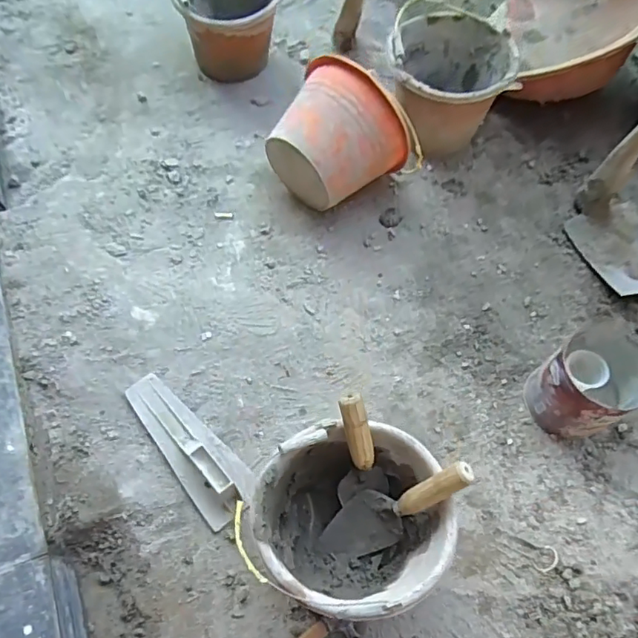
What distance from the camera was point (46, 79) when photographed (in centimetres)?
144.9

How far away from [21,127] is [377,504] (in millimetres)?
1258

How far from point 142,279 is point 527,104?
1025mm

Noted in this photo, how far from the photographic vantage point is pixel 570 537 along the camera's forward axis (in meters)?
0.923

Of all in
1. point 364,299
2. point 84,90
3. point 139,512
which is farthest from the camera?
point 84,90

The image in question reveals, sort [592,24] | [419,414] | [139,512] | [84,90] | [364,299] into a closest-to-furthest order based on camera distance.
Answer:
1. [139,512]
2. [419,414]
3. [364,299]
4. [84,90]
5. [592,24]

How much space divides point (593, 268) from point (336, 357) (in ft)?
1.945

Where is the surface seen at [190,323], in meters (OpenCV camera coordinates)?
(-0.249, 0.009, 1.048)

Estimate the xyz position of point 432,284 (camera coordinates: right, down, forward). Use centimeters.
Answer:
(23.6, -6.9, 120.0)

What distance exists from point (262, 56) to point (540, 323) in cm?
93.5

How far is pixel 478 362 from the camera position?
1.115 meters

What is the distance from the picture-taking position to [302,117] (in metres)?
1.152

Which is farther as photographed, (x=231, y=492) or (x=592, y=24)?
(x=592, y=24)

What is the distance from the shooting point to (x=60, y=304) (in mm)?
1075

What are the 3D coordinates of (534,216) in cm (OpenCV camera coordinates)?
(48.4, -22.6, 131.7)

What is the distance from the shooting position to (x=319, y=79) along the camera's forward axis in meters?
1.153

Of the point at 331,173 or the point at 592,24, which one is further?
the point at 592,24

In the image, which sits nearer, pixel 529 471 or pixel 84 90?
pixel 529 471

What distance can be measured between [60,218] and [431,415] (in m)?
0.888

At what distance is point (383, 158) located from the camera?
1.199m

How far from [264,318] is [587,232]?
0.746m

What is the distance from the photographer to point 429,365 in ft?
3.618

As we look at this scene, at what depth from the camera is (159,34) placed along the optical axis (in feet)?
5.116
